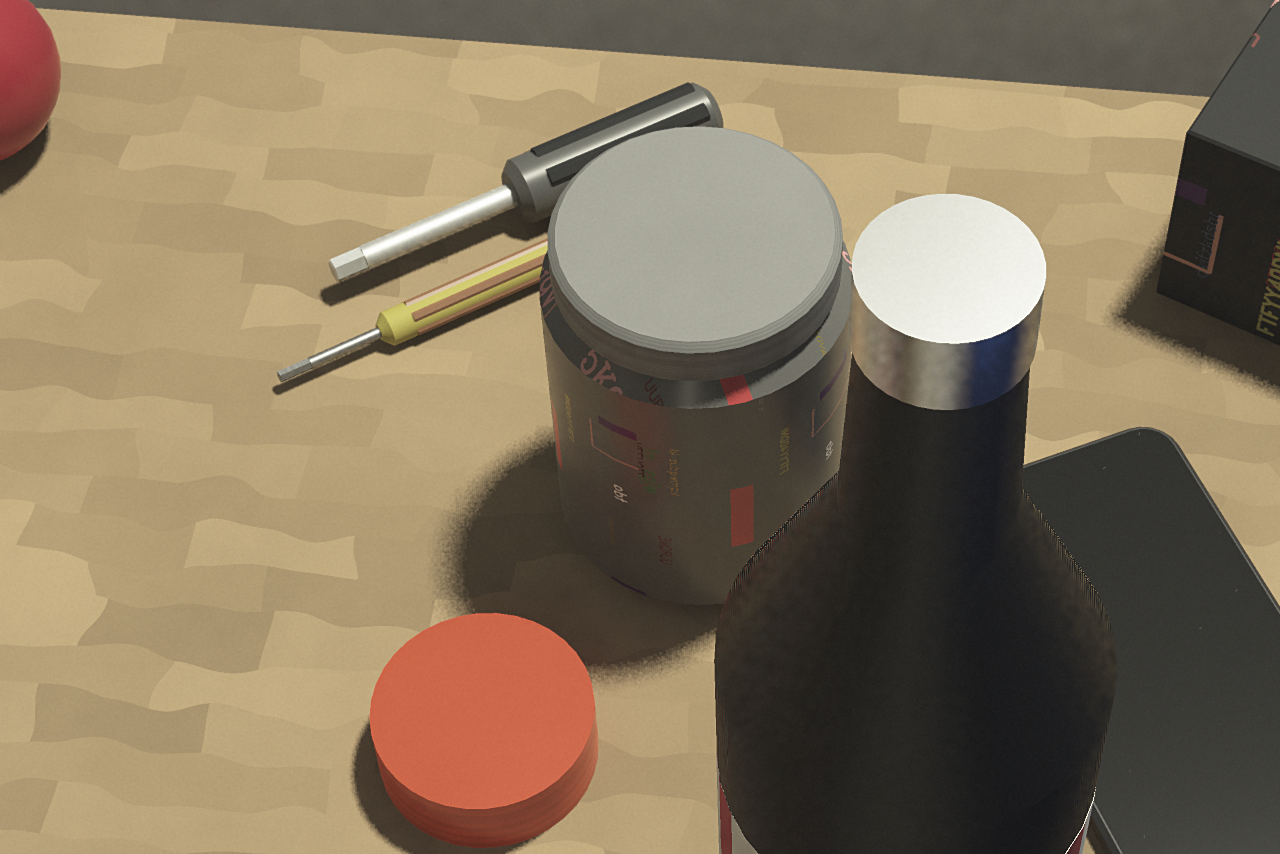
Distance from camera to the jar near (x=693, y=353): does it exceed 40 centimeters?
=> Yes
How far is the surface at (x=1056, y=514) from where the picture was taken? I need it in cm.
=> 74.2 centimeters
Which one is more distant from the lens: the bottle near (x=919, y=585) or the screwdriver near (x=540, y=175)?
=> The screwdriver
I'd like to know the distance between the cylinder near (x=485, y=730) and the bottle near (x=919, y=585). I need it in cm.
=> 25.3 centimeters
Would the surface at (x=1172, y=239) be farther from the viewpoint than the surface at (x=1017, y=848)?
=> Yes
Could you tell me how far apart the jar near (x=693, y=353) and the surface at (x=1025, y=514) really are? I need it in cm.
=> 18.8 centimeters
